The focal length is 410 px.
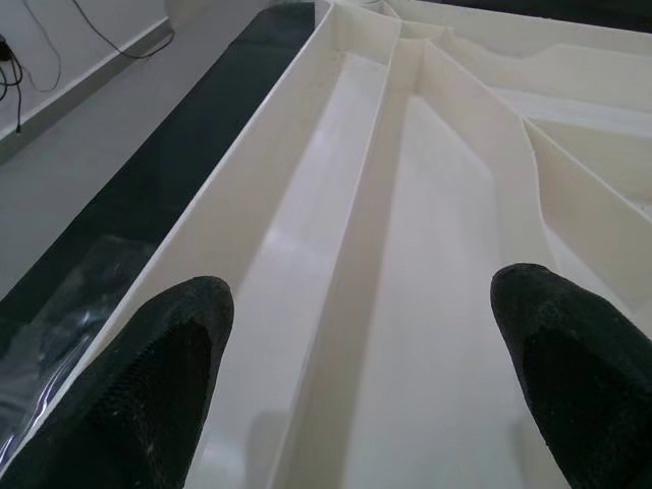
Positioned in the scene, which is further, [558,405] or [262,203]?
[262,203]

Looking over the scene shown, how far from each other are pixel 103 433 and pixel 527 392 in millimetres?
79

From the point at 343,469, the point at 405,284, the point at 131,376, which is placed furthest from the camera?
the point at 405,284

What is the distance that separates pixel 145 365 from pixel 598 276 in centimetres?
20.6

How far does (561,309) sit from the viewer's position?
0.075m

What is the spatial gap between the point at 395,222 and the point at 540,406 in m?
0.147

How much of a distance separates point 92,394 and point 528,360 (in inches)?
3.08

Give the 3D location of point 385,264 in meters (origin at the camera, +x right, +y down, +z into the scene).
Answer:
(0.028, 0.013, 0.201)

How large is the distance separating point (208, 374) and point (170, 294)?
0.018 meters

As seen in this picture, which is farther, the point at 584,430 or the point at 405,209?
the point at 405,209

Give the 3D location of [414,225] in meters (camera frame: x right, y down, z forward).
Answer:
(0.046, -0.007, 0.219)

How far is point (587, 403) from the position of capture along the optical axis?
2.77 inches

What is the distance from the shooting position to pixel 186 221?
0.160m

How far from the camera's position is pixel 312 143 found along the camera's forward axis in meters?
0.267

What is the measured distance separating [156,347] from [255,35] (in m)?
0.409

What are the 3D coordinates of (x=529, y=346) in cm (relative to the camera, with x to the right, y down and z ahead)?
(4.0, 2.2, 8.1)

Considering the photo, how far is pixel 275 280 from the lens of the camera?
19.3 cm

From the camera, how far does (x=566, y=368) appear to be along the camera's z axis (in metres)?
0.074

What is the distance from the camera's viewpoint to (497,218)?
0.222 metres

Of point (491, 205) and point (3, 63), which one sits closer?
point (491, 205)

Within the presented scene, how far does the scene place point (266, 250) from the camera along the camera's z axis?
207 millimetres

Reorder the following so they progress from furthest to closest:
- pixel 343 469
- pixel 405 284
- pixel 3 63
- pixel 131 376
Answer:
pixel 3 63
pixel 405 284
pixel 343 469
pixel 131 376

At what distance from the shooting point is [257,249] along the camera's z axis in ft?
0.678
